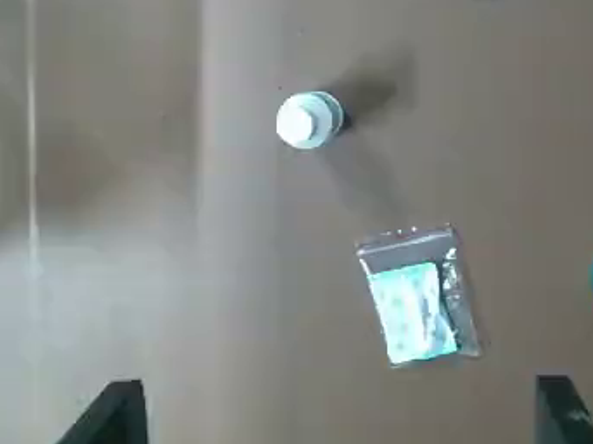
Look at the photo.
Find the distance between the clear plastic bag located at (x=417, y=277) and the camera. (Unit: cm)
Around 62.2 cm.
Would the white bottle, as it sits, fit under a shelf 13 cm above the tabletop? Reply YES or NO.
YES.
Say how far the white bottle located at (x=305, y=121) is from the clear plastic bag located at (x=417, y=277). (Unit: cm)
Around 19.4 cm.
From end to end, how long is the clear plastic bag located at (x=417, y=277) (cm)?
Around 12.6 cm.
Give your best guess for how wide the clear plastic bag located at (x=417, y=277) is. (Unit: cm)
Around 8.7 cm.
